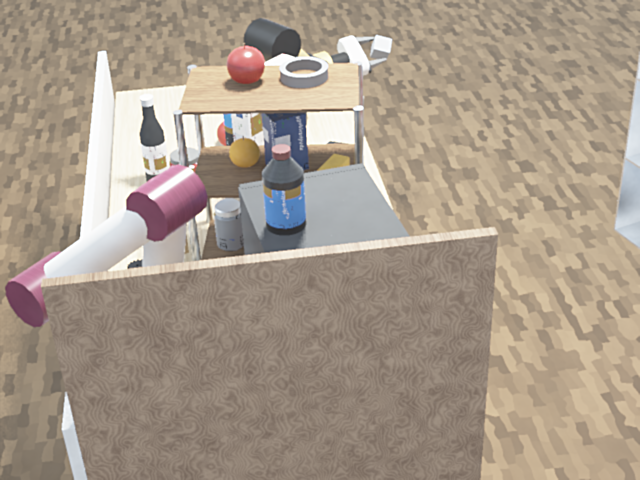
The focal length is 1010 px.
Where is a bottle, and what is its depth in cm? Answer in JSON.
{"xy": [284, 193], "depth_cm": 166.2}
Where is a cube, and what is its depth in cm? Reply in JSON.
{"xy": [380, 47], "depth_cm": 283.0}
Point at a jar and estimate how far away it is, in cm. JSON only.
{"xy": [228, 224], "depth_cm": 215.3}
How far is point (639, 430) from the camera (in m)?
2.56
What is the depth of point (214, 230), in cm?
227.1
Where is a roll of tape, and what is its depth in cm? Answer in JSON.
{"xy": [306, 78], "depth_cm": 198.6}
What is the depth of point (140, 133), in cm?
238.1
